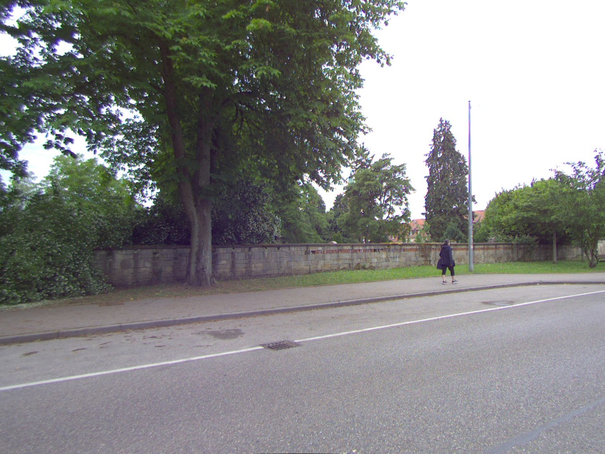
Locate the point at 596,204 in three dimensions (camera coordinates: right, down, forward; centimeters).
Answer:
(1628, -119, 2070)

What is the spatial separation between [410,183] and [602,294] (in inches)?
1776

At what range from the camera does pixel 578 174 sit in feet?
68.9

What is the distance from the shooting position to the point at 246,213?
15.1 meters

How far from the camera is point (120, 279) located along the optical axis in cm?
1276

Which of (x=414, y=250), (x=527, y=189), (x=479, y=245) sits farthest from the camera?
(x=527, y=189)

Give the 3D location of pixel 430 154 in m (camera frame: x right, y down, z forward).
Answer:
(19.86, -10.73, 57.73)

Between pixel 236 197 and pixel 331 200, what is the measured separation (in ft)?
189

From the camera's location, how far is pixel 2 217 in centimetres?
1004

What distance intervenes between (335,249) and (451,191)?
42.5 meters

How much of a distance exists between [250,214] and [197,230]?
3397 mm

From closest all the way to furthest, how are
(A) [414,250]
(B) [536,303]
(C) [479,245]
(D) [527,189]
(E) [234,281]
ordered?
1. (B) [536,303]
2. (E) [234,281]
3. (A) [414,250]
4. (C) [479,245]
5. (D) [527,189]

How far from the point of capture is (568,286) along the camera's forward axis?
13.0 metres

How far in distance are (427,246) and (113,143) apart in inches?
665

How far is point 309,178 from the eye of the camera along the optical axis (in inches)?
579

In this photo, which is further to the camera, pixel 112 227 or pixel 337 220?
pixel 337 220

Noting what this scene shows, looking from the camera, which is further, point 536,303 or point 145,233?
point 145,233

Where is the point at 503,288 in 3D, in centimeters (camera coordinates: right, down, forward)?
(682, 199, 1269)

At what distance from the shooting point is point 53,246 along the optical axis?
31.5 feet

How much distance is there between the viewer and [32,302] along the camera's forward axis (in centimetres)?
893

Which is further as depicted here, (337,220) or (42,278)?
(337,220)

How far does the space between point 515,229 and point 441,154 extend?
27.5m

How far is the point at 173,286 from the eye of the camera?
11672 millimetres
